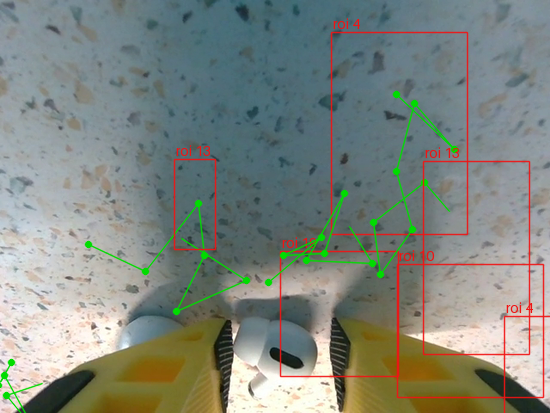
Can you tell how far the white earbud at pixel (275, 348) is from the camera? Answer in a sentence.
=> Seen from the camera, the white earbud at pixel (275, 348) lies at a depth of 8.3 cm.
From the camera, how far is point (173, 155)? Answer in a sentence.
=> The distance between the camera and point (173, 155) comes out to 6.9 cm.
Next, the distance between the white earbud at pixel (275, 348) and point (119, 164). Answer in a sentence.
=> The vector from the white earbud at pixel (275, 348) to point (119, 164) has a length of 5.6 cm.
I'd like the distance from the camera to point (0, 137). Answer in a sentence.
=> The distance between the camera and point (0, 137) comes out to 7.0 cm.
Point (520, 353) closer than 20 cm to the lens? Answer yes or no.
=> Yes
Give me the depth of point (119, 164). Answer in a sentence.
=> The distance from the camera to point (119, 164) is 7.1 cm.
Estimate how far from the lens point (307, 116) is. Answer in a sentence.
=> Looking through the camera, point (307, 116) is about 6.3 cm away.
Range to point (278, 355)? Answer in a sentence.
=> The image puts point (278, 355) at a depth of 8.3 cm.
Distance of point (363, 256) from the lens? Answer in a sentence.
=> The camera is separated from point (363, 256) by 8.0 cm.
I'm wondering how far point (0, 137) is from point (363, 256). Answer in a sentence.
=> The Euclidean distance from point (363, 256) to point (0, 137) measures 8.3 cm.
